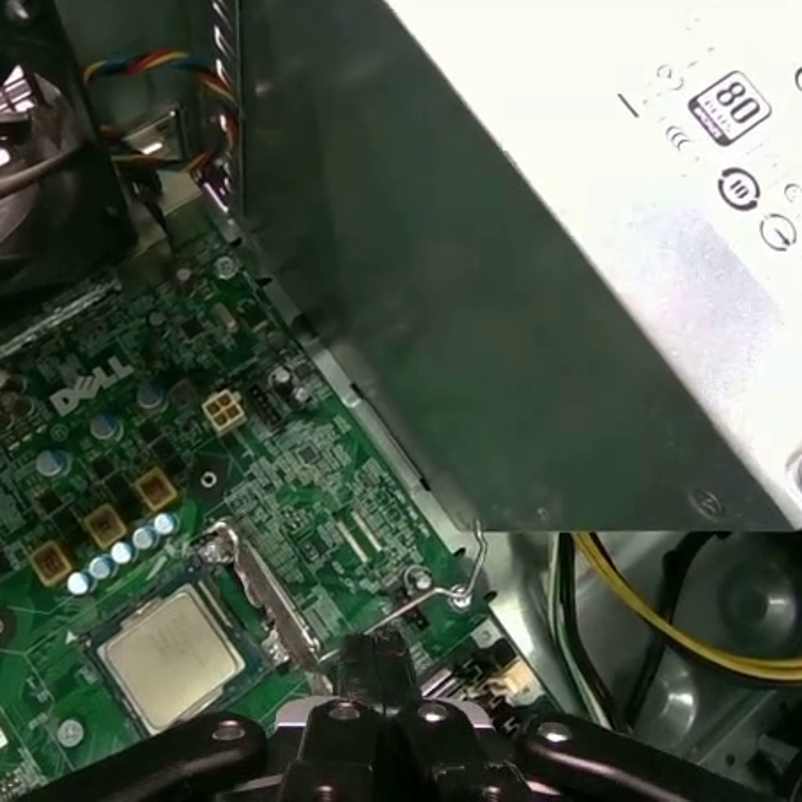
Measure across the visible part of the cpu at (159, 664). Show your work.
Real size ≈ 3.5 cm
Edge pixels: (120, 689), (224, 625)
Size in the image = √((224 - 120)² + (689 - 625)²) = 122 px
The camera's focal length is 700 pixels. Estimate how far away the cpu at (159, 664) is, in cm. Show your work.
Distance = focal length × real size / size in the image = 700 × 3.5 / 122 = 20.1 cm
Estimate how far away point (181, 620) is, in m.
0.207
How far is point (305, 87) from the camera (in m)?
0.140
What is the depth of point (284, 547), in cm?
22.1
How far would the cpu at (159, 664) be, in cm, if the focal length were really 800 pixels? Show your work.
Distance = focal length × real size / size in the image = 800 × 3.5 / 122 = 23.0 cm
